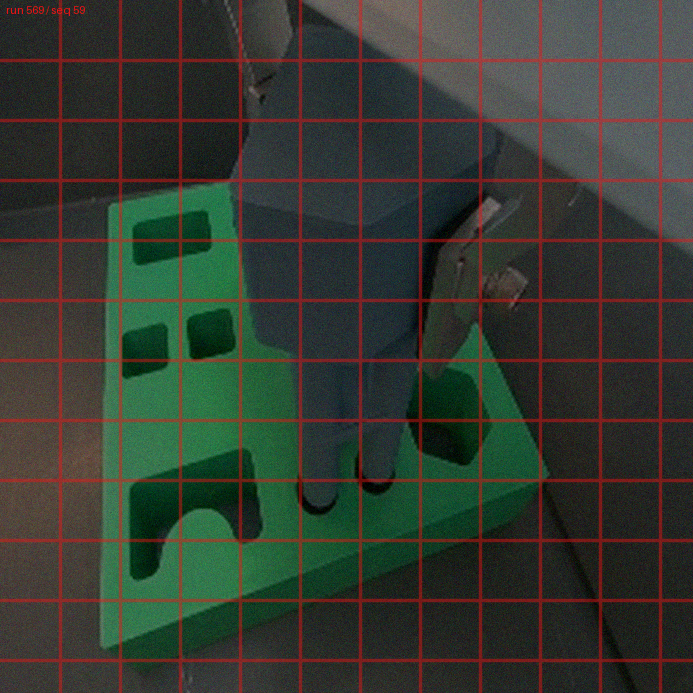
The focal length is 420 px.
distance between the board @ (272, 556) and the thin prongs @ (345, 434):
0.061 meters
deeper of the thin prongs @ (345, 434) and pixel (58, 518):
Pixel (58, 518)
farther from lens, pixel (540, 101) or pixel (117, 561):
Pixel (117, 561)
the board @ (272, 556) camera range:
0.202 meters
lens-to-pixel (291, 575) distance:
0.199 meters
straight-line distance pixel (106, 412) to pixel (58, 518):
0.068 meters
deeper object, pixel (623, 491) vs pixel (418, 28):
Pixel (623, 491)
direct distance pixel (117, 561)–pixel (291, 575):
0.081 meters
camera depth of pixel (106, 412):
0.231 meters
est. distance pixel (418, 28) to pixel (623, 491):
0.252 meters
